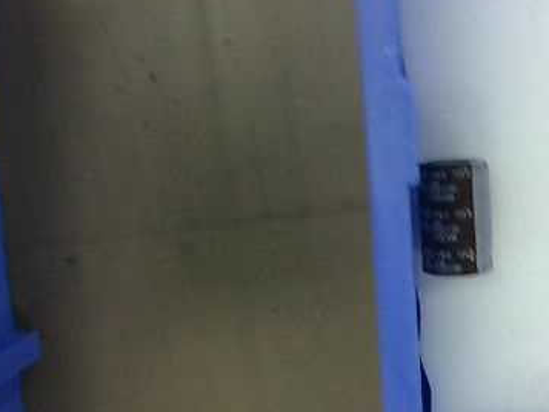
Question: So how far away from us is the spot at (x=99, y=93) in this picture?
Answer: 35.6 cm.

Question: Work out which of the spot at (x=532, y=143) and the spot at (x=25, y=320) is closer to the camera.
Answer: The spot at (x=532, y=143).

Question: Estimate the distance between the camera and the spot at (x=203, y=74).
Answer: 34.5 cm.

Question: The spot at (x=512, y=205) is how far from the camera?
Answer: 31.1 cm.

